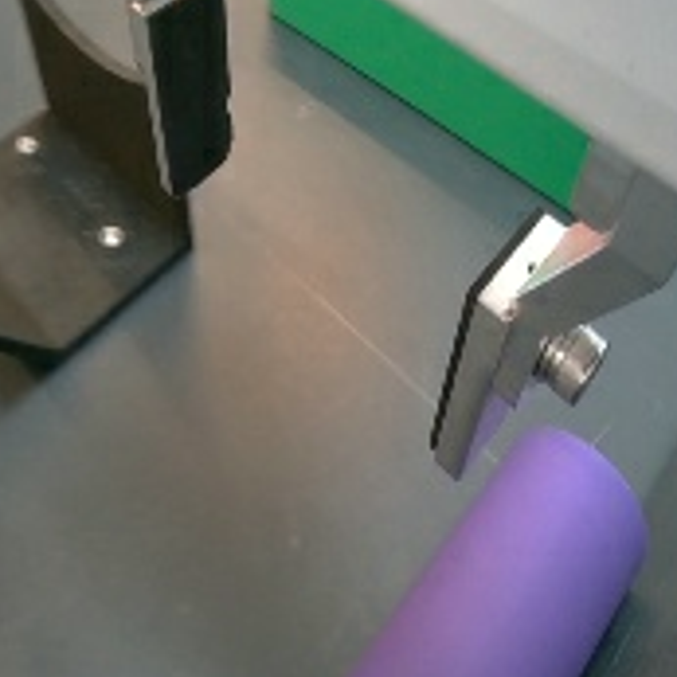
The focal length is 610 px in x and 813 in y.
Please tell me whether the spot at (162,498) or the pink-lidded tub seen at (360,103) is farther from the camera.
Not in this picture.
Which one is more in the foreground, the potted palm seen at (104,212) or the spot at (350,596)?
Not in frame.
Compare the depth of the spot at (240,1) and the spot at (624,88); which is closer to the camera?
spot at (624,88)
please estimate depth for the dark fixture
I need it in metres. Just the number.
0.309
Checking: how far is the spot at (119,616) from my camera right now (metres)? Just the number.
0.206
